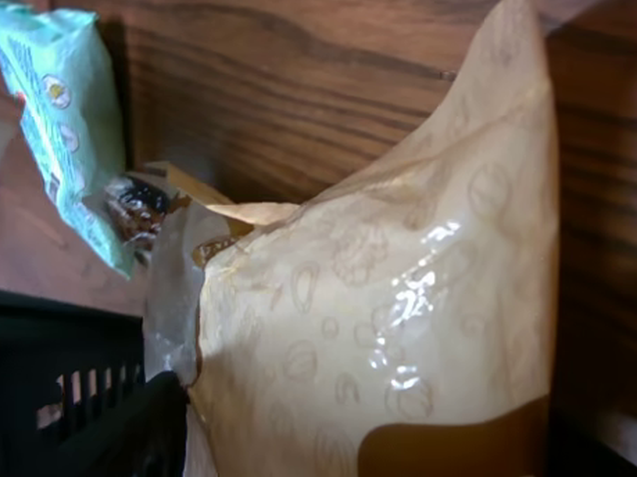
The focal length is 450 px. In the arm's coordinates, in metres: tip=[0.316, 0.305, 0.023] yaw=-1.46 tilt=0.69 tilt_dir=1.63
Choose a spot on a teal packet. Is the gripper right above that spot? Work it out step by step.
Teal packet: pixel (53, 58)
Going straight down, the gripper lands at: (427, 326)
Error right in the image ~ -0.148 m
Error up in the image ~ 0.064 m
Image right, in the arm's axes = (cos(yaw), sin(yaw)) = (cos(-1.46), sin(-1.46)) = (0.111, -0.994)
Image up, in the arm's axes = (-sin(yaw), cos(yaw)) = (0.994, 0.111)
Move = error right * image right + error up * image up = -0.148 * (0.111, -0.994) + 0.064 * (0.994, 0.111) = (0.047, 0.154) m
Goal = tip + move = (0.316, 0.305) + (0.047, 0.154) = (0.363, 0.459) m
Length of the move = sqrt(0.047**2 + 0.154**2) = 0.161 m
Lined up (within 0.02 m)? 0.161 >= 0.02, so no
